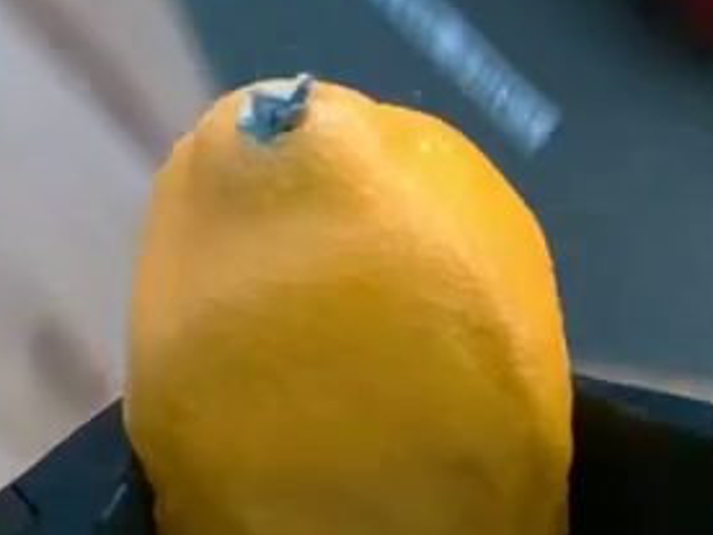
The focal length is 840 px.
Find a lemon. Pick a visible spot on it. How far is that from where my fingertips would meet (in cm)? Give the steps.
Where the fingertips would meet: pixel (351, 411), depth ≈ 10.9 cm
Lemon: pixel (350, 376), depth ≈ 7.8 cm
Forward = object depth - fingertip depth = 7.8 - 10.9 = -3.1 cm
Right of the fingertips ≈ -0.3 cm
Down from the fingertips ≈ -0.8 cm
Total distance = sqrt(forward^2 + right^2 + down^2) = sqrt((-3.1)^2 + (-0.3)^2 + (-0.8)^2) = 3.2 cm
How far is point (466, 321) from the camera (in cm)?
7.7
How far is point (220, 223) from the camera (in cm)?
8.2
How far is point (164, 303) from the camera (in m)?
0.084
